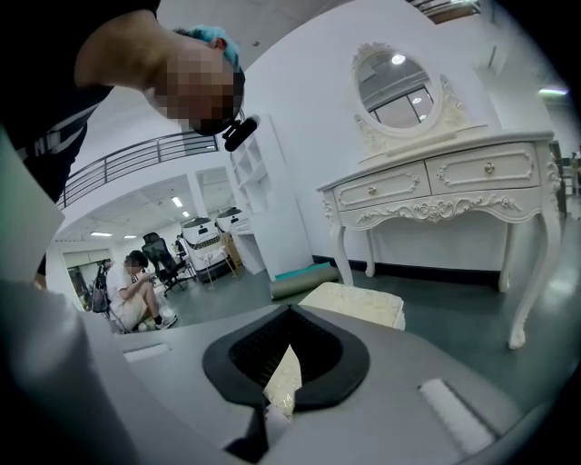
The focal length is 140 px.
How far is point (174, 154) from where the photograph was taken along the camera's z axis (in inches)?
94.51

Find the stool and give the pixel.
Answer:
(354, 303)

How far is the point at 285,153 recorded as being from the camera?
1.292 metres

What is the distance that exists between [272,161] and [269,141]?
238 mm

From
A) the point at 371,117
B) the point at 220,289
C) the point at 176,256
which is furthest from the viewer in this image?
the point at 176,256

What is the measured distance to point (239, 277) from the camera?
5.872 ft

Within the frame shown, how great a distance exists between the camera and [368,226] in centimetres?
51.8

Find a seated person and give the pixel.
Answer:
(128,290)

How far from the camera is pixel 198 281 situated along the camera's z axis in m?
2.085

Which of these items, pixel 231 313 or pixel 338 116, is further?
pixel 231 313

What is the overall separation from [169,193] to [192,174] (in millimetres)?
1448

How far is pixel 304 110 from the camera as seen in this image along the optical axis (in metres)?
0.921

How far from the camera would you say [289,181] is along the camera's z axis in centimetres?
137.4

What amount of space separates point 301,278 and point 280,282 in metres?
0.175

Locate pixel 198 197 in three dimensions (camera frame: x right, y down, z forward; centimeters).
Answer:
(-208.9, -83.9, 268.9)

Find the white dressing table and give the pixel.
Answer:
[454,182]

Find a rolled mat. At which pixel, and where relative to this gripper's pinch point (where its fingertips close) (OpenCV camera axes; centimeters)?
(303, 282), offset (10.6, 33.1, 95.2)

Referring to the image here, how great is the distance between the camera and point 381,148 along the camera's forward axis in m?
0.636

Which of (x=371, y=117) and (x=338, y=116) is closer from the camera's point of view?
(x=371, y=117)

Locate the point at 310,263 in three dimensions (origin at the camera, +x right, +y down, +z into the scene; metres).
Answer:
(0.211, 0.327, 1.515)

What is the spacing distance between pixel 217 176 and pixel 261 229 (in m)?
3.238
